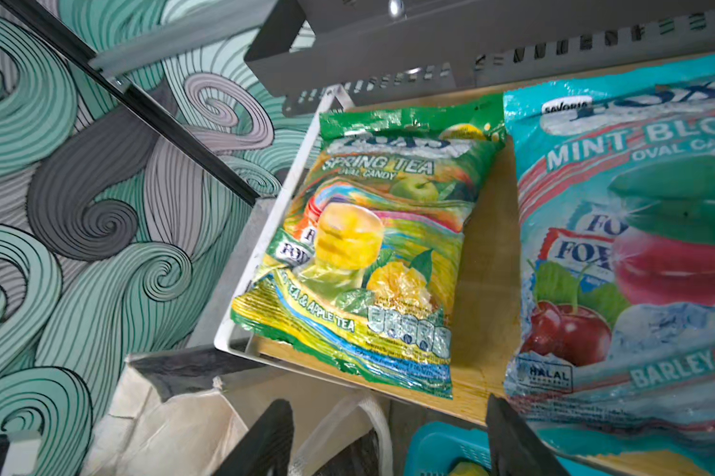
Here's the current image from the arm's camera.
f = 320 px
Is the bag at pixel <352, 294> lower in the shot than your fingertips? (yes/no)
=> No
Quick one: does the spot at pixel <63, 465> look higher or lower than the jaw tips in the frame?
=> Lower
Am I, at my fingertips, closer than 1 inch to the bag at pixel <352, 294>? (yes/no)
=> No
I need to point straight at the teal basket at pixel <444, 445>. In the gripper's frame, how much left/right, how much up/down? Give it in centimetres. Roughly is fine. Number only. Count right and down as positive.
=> (7, 27)
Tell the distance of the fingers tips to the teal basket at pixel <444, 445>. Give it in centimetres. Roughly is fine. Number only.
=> 32
